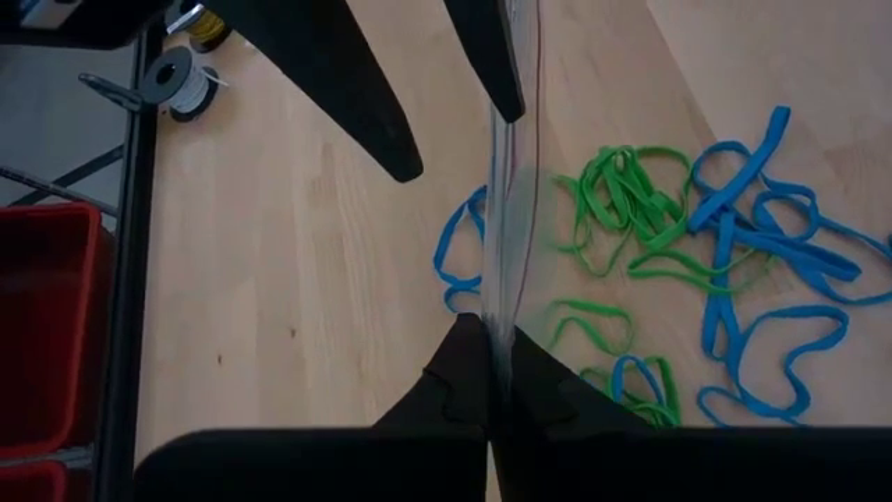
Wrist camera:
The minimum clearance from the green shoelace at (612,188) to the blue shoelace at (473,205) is 5 cm.
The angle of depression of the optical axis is 62 deg.
